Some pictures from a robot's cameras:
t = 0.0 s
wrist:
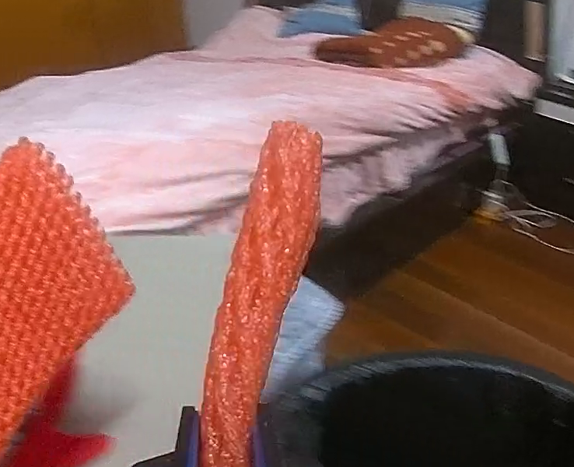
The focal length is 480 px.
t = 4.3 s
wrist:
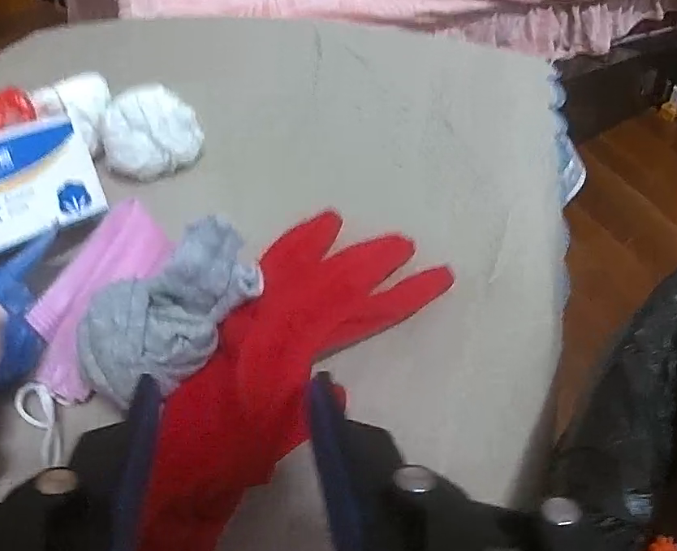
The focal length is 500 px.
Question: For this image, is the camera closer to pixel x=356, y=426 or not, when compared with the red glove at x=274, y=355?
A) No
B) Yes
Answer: B

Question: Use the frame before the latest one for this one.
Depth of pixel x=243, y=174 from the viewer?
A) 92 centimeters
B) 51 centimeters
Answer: A

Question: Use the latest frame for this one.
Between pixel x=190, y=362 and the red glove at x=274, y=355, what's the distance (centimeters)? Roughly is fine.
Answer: 3 centimeters

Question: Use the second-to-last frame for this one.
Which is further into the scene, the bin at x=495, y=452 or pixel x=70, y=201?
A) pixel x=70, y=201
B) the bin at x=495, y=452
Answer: B

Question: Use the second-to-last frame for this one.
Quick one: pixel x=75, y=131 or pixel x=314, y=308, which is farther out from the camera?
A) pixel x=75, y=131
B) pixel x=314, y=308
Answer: A

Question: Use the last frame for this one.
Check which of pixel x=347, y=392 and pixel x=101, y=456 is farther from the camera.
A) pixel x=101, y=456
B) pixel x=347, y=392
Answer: B

